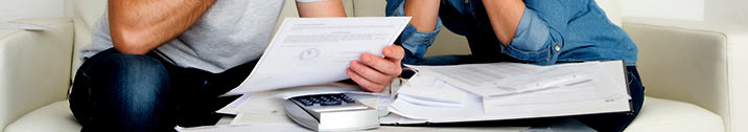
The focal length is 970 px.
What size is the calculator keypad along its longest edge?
About 0.10 meters.

